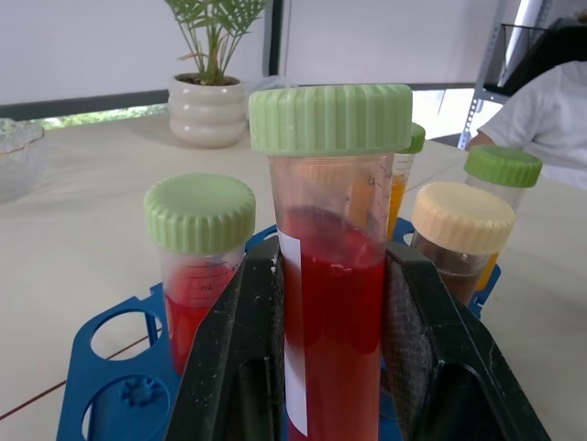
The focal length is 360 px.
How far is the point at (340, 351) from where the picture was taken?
About 3.3 in.
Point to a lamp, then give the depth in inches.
This image doesn't seem to have a lamp in it.
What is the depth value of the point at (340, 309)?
About 3.2 in.
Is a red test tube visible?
Yes.
